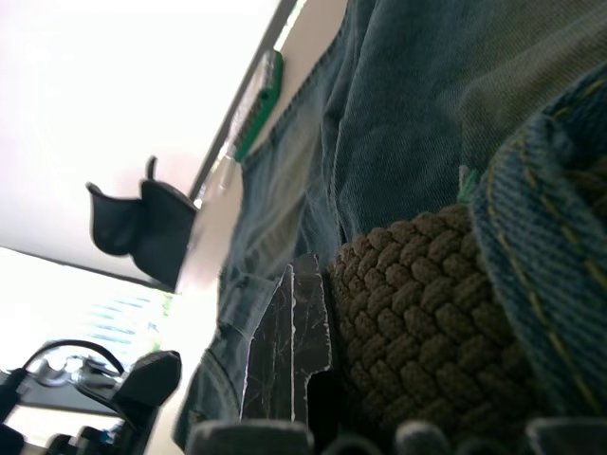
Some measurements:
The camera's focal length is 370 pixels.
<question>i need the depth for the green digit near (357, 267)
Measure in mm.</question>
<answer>No green digit in this image</answer>
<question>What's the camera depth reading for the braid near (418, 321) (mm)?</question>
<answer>63 mm</answer>
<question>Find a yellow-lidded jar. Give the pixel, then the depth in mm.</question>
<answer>Not in the image</answer>
